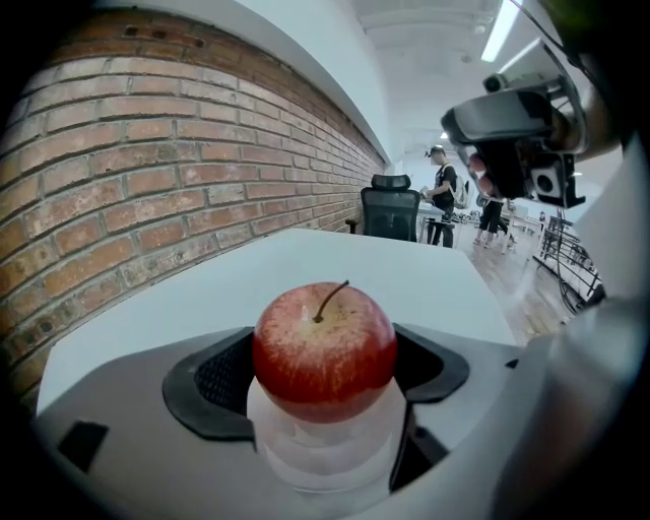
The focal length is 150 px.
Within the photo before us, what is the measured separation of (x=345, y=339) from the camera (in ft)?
0.230

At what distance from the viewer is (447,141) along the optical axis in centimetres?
227.8

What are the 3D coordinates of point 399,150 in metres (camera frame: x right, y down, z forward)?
(1.401, -1.969, 2.317)

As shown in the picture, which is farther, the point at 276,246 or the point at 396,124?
the point at 396,124

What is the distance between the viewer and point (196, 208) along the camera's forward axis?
29.5 cm

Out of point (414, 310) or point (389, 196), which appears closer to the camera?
point (414, 310)

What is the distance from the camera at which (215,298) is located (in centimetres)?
21.5

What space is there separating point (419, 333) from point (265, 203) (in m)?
0.524

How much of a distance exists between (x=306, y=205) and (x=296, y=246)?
0.334 m

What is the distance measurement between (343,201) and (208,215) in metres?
0.895

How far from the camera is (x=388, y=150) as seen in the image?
1888 millimetres

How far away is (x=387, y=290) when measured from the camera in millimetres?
221

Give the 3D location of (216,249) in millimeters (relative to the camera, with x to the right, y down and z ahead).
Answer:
(-285, -21, 360)

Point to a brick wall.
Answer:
(152, 174)

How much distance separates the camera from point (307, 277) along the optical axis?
26.8cm

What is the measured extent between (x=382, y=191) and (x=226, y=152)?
4.009 feet

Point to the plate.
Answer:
[325, 457]

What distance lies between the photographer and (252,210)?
43.9 cm

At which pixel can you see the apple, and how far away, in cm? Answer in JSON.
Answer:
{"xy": [322, 350], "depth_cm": 6.6}

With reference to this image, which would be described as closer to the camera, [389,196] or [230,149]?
[230,149]
